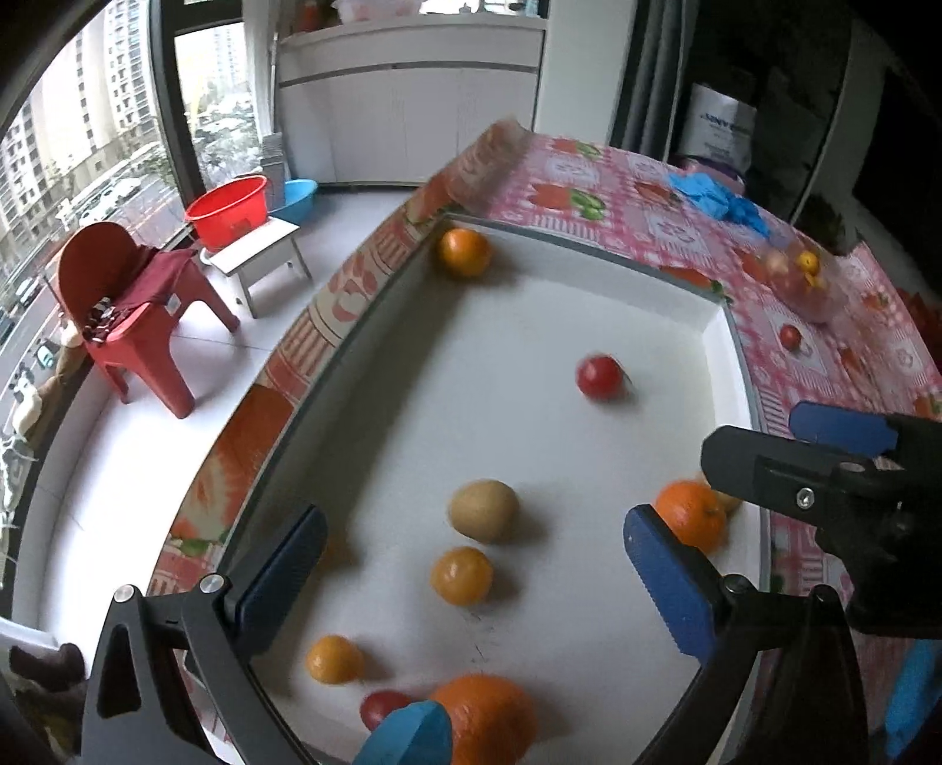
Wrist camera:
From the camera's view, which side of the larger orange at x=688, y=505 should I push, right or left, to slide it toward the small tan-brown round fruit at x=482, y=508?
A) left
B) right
B)
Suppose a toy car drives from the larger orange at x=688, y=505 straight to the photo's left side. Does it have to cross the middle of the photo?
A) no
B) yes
B)
